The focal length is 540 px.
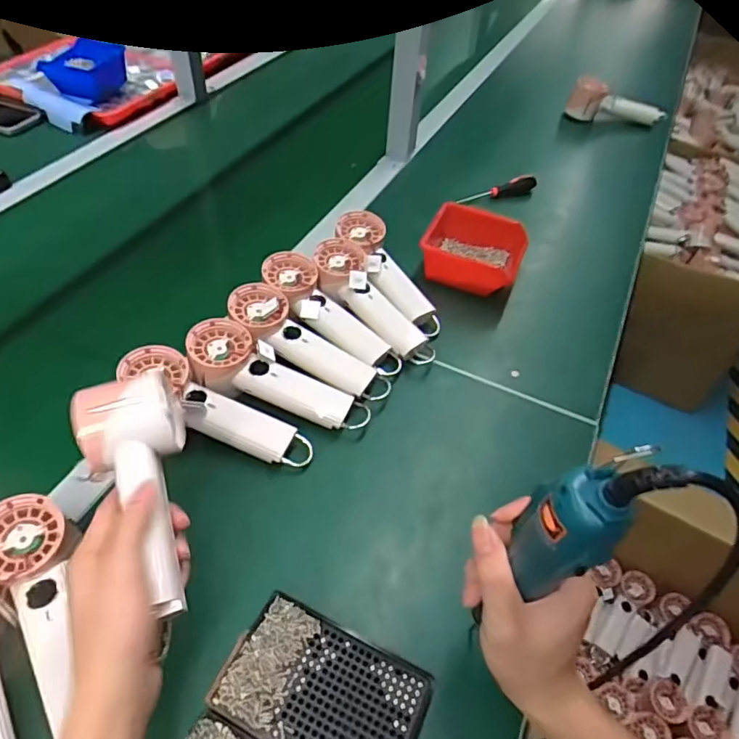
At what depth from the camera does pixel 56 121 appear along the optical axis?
0.94 m

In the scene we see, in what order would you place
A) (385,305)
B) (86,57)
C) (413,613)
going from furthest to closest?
(86,57), (385,305), (413,613)

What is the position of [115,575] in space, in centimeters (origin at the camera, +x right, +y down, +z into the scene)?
(-15.1, 12.3, 32.2)

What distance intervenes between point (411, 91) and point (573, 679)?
2.653 ft

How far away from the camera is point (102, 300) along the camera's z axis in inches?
26.08

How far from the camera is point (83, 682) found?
0.30 metres

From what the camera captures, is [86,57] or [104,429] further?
[86,57]

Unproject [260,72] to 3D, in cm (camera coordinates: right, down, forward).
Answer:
(-21.2, -57.7, 105.1)

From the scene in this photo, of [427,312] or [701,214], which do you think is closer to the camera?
[427,312]

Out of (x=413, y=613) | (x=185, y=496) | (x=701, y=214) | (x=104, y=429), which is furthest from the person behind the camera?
(x=701, y=214)

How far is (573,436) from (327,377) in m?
0.27

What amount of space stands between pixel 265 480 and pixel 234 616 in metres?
0.12

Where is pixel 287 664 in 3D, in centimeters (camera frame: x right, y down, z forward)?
(-5.9, 21.5, 39.4)

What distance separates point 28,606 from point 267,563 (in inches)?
7.07

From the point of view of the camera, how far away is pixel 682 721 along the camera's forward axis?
0.94 meters

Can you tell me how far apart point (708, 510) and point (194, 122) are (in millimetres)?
1239

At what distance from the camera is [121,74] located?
3.305ft

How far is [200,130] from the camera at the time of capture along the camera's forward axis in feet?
3.65

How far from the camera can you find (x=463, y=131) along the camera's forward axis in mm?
1810

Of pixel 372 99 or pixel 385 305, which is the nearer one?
pixel 385 305

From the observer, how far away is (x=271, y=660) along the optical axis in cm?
39.2

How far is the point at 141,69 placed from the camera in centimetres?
107.5

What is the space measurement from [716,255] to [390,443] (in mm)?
1201
